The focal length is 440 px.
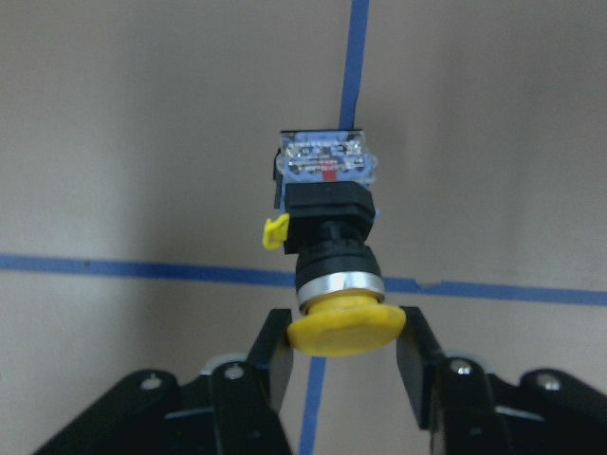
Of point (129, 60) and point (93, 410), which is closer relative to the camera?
point (93, 410)

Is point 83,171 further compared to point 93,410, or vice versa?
point 83,171

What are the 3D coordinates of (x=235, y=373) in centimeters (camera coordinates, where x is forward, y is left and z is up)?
(10.9, 1.9, -3.6)

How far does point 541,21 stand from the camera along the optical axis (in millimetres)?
262

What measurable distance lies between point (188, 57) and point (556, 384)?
0.233m

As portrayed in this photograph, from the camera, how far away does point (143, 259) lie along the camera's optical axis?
0.252m

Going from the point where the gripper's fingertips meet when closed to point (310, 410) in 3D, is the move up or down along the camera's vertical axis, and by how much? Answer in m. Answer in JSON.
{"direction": "down", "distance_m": 0.071}

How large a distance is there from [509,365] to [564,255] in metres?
0.076

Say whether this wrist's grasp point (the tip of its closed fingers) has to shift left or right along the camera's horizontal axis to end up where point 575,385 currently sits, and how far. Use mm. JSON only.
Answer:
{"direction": "right", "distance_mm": 50}

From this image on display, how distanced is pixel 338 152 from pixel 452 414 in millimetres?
103

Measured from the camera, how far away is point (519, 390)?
108 mm

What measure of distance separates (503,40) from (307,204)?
190mm

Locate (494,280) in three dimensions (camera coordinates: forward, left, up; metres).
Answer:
(0.268, -0.111, -0.033)

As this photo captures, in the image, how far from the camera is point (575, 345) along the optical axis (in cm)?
27.8

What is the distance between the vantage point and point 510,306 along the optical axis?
0.270 meters

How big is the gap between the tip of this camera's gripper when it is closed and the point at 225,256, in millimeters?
115

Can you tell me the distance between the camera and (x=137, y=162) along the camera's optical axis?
24.8cm

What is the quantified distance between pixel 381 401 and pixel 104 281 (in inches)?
6.91

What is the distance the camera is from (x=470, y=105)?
26.0cm

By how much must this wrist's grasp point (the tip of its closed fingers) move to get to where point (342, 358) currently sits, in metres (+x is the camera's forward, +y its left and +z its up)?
(0.104, -0.007, -0.040)

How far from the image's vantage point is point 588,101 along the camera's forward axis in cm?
26.6

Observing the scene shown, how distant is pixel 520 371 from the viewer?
0.895ft

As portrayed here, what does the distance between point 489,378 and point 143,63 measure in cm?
23.3

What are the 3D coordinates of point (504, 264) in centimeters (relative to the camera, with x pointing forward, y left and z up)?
(26.8, -11.7, -2.4)
